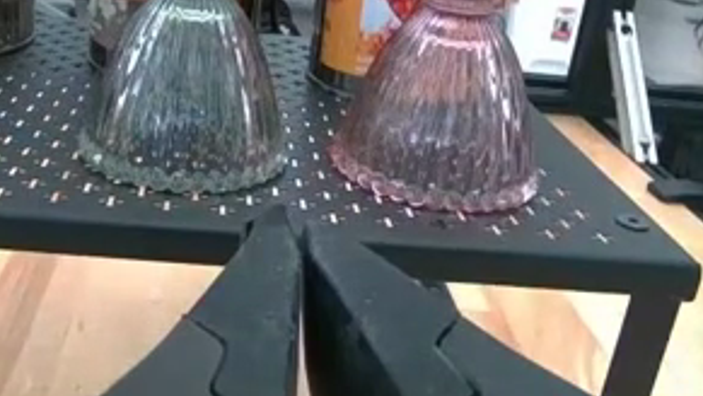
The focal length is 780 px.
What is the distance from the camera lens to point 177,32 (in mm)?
221

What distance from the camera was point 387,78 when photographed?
24.5cm

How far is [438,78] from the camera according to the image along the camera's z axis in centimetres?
23.7

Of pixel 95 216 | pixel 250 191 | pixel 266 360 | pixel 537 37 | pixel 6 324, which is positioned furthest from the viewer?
pixel 537 37

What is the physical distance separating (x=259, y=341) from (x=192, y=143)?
160 mm

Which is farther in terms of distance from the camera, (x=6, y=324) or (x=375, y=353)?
(x=6, y=324)

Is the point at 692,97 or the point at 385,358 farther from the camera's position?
the point at 692,97

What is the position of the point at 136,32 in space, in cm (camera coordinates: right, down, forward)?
(-6.5, -5.0, 22.6)

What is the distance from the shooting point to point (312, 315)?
0.095 meters

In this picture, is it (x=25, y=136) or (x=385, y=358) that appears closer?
(x=385, y=358)

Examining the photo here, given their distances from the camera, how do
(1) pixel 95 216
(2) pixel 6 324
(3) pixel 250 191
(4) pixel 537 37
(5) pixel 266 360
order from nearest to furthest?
(5) pixel 266 360
(1) pixel 95 216
(3) pixel 250 191
(2) pixel 6 324
(4) pixel 537 37

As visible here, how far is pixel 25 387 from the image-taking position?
13.16 inches

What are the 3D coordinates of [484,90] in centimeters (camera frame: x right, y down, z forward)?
(3.8, -3.2, 23.7)

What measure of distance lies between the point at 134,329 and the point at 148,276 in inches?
1.88

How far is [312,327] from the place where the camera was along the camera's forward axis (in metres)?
0.096

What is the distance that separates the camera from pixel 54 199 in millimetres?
211

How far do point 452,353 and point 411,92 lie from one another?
174mm

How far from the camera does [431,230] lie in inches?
9.05

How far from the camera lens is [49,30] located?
35.3 centimetres

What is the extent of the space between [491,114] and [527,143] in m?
0.017

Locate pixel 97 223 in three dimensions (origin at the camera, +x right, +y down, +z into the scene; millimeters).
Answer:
(-68, 7, 203)

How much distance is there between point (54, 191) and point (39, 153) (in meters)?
0.027
